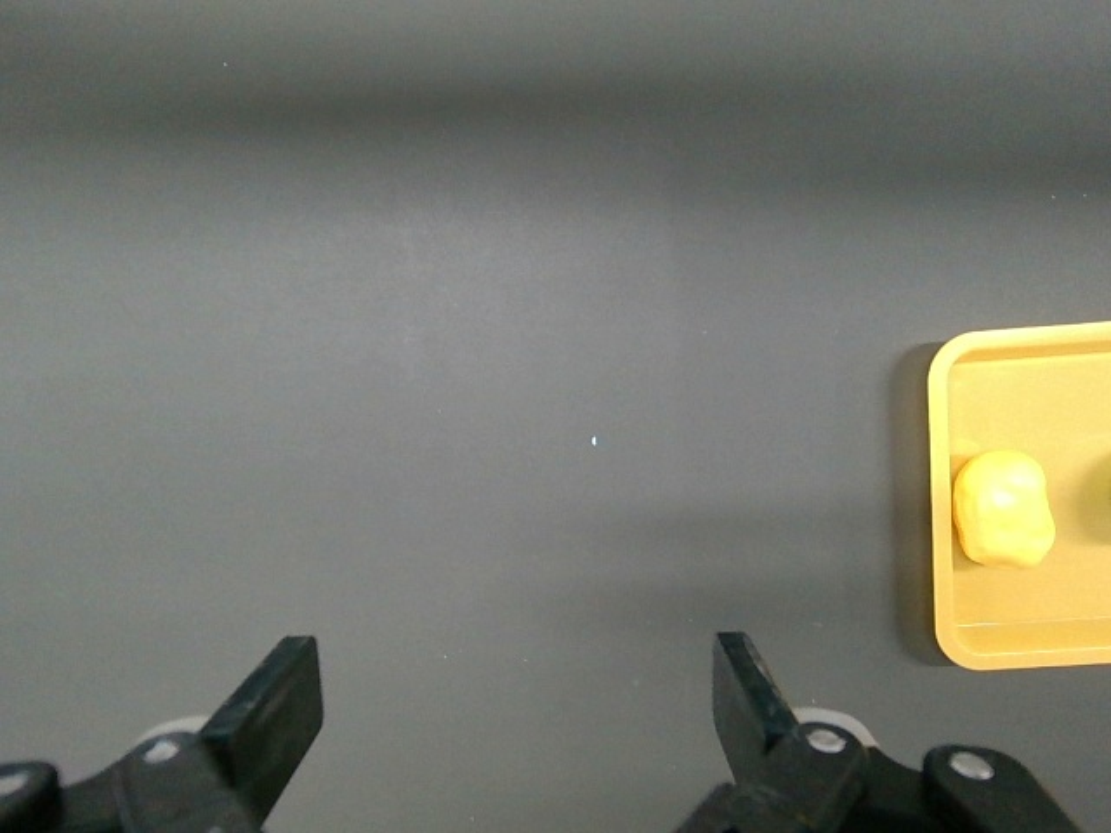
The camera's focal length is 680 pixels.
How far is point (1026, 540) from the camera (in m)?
0.49
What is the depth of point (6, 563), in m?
0.57
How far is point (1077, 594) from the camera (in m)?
0.54
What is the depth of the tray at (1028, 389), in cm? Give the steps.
True span: about 26.5 cm
Edge pixels: (1019, 328), (1019, 667)
Apparent span = 667 - 328 = 339 px
Distance = focal length * true span / apparent span = 680 * 26.5 / 339 = 53.2 cm
